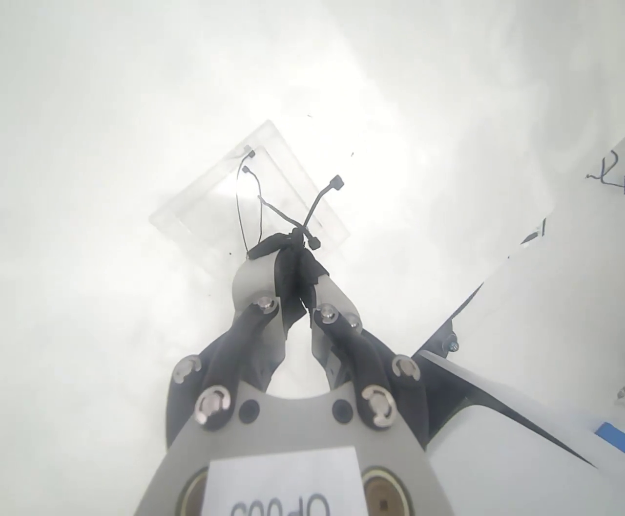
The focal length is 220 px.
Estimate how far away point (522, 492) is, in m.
0.20
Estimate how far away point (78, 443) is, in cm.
18.3
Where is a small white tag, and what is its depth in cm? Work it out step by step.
Location: (315, 483)
Edge pixels: (206, 481), (361, 481)
Size in pixels = 361 − 206 = 155 px
Actual size ≈ 3.4 cm
Depth = focal length × actual size ÷ size in pixels = 220 × 3.4 ÷ 155 = 4.8 cm
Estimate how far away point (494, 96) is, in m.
0.22
